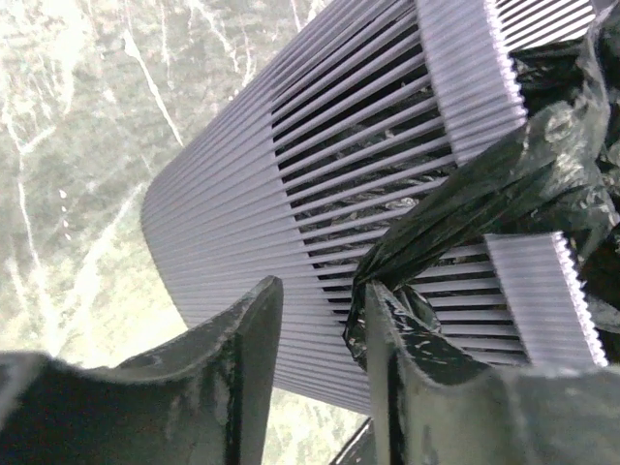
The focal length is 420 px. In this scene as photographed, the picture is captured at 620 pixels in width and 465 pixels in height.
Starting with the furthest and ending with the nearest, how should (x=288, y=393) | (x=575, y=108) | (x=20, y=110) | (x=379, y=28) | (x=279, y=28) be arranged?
(x=279, y=28), (x=288, y=393), (x=20, y=110), (x=379, y=28), (x=575, y=108)

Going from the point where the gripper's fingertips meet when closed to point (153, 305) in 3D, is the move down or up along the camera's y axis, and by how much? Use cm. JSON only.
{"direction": "down", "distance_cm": 3.8}

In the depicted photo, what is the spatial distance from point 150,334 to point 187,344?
261 millimetres

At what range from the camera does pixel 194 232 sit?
261 mm

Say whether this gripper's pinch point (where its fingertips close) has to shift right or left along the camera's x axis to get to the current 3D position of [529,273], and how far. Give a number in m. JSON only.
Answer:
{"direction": "right", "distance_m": 0.054}

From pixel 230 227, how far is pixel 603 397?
0.206 m

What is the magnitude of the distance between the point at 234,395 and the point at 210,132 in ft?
0.587

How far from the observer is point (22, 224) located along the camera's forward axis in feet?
0.937

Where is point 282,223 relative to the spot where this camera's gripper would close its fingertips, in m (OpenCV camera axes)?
(-0.016, -0.022, 0.039)

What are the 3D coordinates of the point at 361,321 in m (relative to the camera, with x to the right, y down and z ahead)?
(0.019, 0.032, 0.150)

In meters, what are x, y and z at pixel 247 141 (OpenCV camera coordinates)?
(-0.029, -0.042, 0.198)

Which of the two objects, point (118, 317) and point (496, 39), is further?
point (118, 317)

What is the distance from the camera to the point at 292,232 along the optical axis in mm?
184

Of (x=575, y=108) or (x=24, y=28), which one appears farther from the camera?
(x=24, y=28)

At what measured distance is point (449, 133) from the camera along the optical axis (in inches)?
4.33

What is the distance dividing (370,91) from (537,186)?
0.060m

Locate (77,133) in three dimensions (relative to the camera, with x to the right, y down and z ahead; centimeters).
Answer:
(-16.9, -7.3, 31.6)

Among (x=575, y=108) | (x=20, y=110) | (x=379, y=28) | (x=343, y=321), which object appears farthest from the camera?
(x=20, y=110)

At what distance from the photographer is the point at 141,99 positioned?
0.351 m

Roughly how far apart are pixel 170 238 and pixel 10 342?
114mm

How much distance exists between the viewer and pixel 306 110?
0.515 feet

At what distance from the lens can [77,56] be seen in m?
0.325

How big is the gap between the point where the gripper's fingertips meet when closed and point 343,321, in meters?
0.038

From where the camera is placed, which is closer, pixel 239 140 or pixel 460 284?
pixel 460 284

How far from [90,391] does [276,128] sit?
5.70 inches

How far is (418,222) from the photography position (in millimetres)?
115

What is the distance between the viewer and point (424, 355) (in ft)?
0.257
